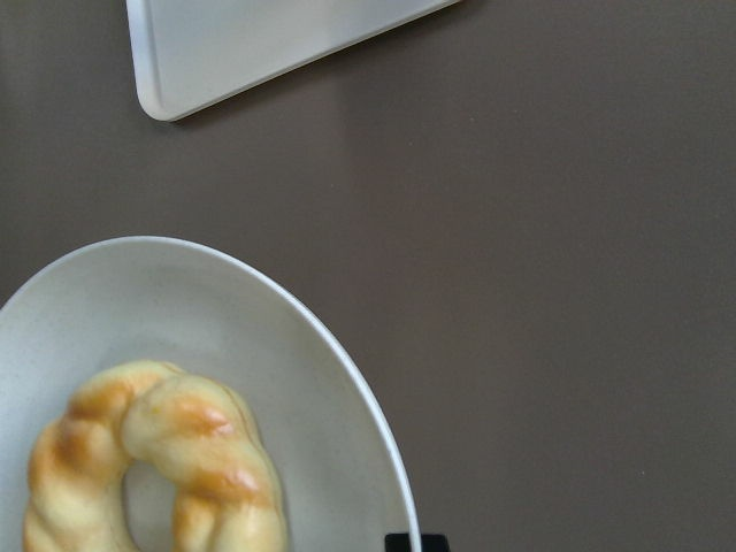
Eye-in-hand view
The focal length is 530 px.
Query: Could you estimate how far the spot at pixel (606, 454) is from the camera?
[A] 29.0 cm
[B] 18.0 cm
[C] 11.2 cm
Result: [A]
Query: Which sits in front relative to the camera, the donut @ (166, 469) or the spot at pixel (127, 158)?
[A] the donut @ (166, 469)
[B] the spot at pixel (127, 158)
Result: [A]
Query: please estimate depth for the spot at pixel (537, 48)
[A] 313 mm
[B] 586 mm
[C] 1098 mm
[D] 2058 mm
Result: [A]
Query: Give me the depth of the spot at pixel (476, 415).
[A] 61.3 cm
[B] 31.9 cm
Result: [B]
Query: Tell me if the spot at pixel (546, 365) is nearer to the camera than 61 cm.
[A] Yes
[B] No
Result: [A]
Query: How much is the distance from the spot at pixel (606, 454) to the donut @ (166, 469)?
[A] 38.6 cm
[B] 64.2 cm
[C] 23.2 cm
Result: [C]
